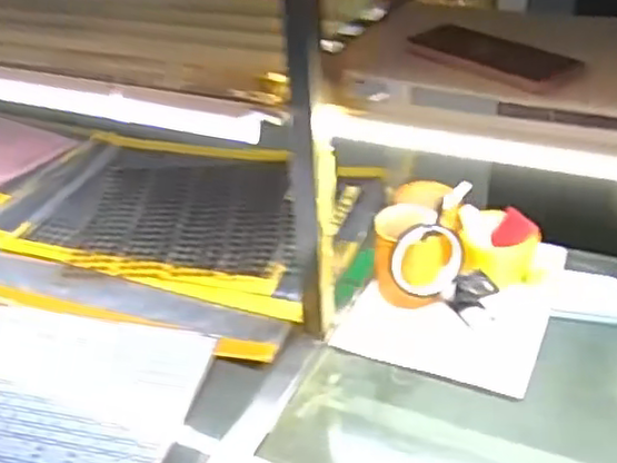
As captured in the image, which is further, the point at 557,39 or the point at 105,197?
the point at 105,197

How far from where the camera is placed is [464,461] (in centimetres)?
69.9

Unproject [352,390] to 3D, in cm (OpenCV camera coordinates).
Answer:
(5.0, 17.8, 80.8)

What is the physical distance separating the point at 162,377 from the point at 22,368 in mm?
173

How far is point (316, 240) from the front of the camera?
772mm

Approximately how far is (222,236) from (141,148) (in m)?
0.37

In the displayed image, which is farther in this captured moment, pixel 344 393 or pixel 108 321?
pixel 108 321

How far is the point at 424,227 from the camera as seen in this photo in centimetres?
85.9

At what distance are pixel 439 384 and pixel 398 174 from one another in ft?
1.13

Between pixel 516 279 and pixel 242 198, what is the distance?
450 mm

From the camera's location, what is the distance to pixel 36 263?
1.03 meters

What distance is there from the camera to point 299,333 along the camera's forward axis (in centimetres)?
86.6

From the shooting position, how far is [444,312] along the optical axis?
90.2 centimetres

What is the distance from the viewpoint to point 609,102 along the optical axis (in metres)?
0.62

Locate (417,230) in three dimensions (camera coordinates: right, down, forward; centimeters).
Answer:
(12.9, -0.1, 85.7)

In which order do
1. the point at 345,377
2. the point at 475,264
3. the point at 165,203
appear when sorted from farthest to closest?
1. the point at 165,203
2. the point at 475,264
3. the point at 345,377

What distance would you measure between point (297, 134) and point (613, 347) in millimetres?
481

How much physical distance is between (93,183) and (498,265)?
0.69 m

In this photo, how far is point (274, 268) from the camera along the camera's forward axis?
0.98 meters

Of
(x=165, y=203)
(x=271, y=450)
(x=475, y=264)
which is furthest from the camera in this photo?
(x=165, y=203)

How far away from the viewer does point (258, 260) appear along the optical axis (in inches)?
39.52

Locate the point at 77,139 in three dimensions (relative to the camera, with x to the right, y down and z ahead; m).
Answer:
(-0.455, -0.181, 1.386)

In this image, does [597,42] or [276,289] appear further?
[276,289]
